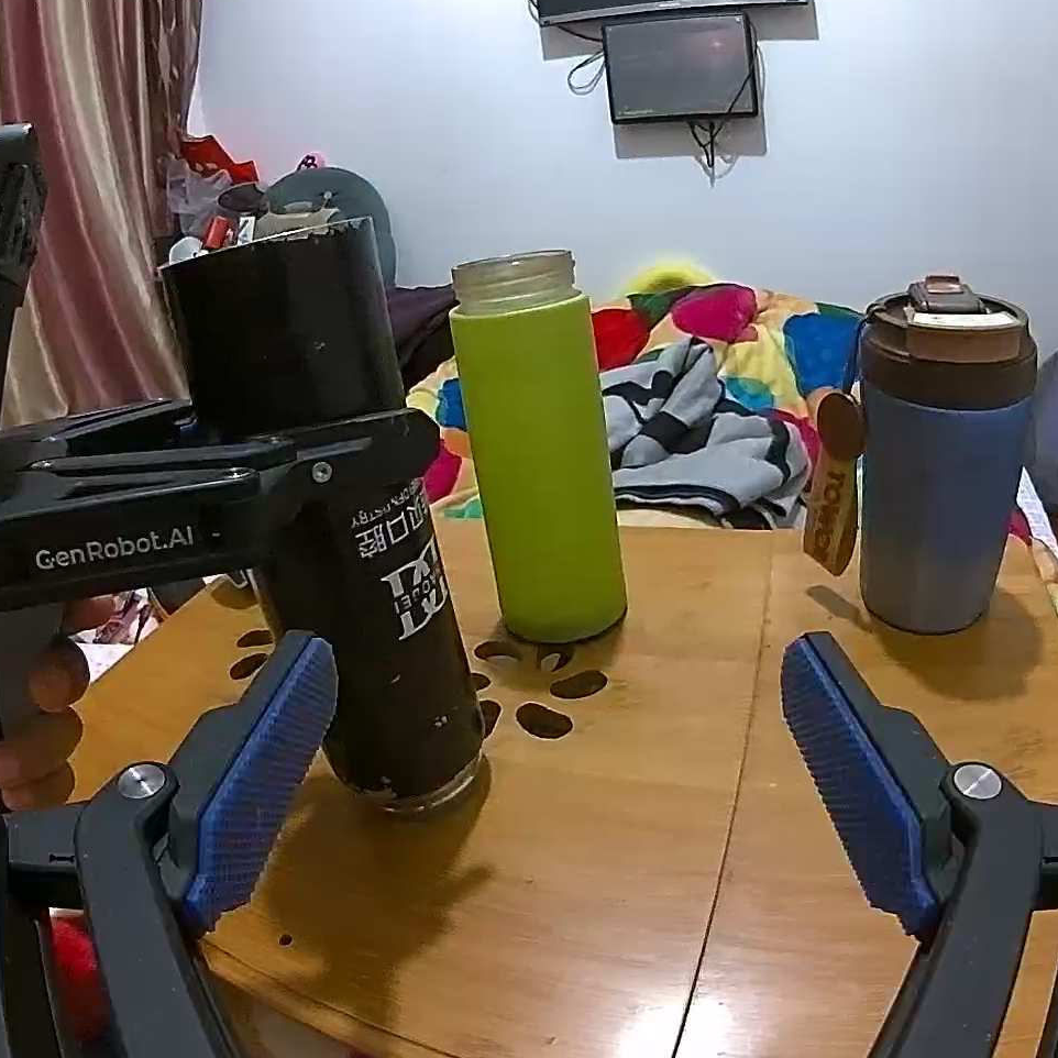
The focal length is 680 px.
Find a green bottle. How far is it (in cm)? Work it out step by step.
Position in the image: (541, 454)
Edge pixels: (472, 459), (606, 441)
Apparent size = √((606 − 472)² + (459 − 441)²) = 135 px
Real size ≈ 6.0 cm
Distance from the camera = focal length × real size / apparent size = 680 × 6.0 / 135 = 30.2 cm
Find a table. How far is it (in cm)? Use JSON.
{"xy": [624, 927], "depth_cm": 18.0}
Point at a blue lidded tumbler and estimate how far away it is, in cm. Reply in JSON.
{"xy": [943, 454], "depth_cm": 24.2}
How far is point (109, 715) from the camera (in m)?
0.293
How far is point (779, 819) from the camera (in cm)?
21.0
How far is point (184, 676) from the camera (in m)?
0.326
